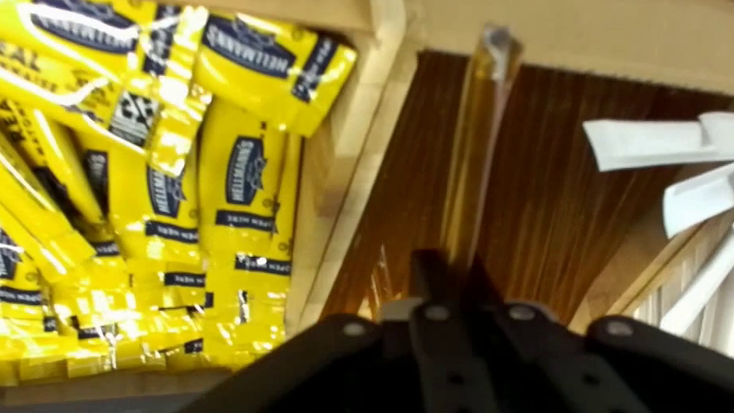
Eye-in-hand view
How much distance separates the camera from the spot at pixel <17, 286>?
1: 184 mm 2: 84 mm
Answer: 1
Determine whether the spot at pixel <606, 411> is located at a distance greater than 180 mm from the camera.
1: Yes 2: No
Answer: 2
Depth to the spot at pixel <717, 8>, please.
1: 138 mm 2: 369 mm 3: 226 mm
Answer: 3
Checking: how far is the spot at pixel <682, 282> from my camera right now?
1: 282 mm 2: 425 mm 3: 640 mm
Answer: 1
